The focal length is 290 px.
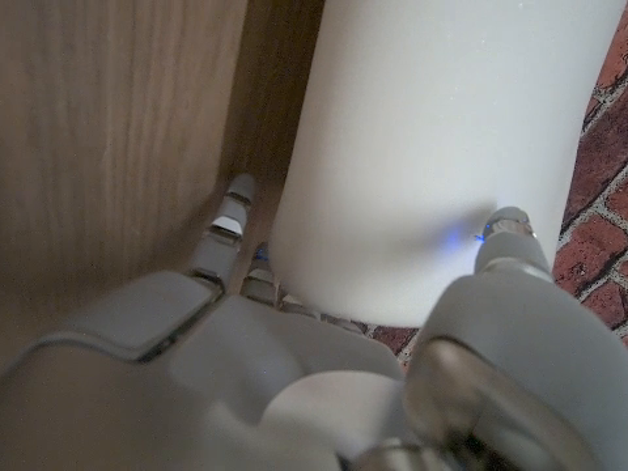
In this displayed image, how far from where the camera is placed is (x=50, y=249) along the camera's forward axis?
0.124 metres

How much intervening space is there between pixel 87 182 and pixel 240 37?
8.7 cm

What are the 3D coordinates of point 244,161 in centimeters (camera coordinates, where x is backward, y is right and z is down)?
(-19.0, -4.4, -4.3)

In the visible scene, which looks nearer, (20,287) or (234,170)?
(20,287)

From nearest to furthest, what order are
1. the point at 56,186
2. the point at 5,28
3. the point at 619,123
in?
the point at 5,28 < the point at 56,186 < the point at 619,123

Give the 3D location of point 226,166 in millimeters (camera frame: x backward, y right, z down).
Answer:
(-180, -51, -38)

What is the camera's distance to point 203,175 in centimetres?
16.9

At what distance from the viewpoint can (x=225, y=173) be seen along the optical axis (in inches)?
7.15

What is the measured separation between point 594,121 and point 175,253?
0.467 metres

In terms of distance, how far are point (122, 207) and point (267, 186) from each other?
0.100 m

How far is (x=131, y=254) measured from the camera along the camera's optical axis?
15.8 cm

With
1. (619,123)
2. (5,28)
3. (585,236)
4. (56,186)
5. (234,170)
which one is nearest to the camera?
(5,28)

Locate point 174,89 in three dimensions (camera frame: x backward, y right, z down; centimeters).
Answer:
(-12.9, -5.8, -5.6)

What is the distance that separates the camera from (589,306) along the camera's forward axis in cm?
37.9

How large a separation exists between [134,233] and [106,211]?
0.065 ft

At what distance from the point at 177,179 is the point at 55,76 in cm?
6.3

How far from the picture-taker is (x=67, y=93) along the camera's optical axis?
0.101 m

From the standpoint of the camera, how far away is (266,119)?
7.25 inches

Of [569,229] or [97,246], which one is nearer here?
[97,246]

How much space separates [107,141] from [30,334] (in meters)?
0.088

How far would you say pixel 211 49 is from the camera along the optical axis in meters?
0.132

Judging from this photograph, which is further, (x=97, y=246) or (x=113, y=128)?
(x=97, y=246)

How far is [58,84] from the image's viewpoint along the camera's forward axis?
3.85 inches
